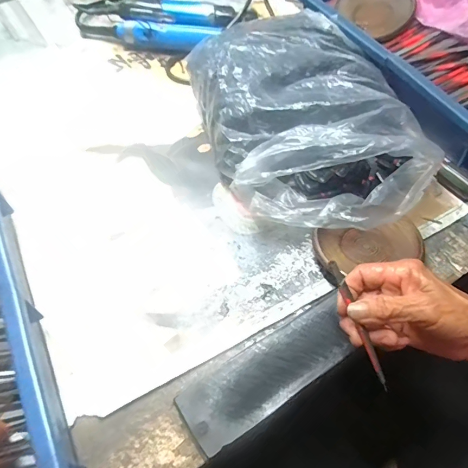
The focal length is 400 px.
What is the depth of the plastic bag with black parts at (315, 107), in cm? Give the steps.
Edge pixels: (226, 29), (380, 225)
True size: about 30.3 cm
Size in the image = sqrt((380 - 226)^2 + (225 - 29)^2) = 249 px
Distance from the camera = focal length * true size / size in the image = 400 * 30.3 / 249 = 48.7 cm
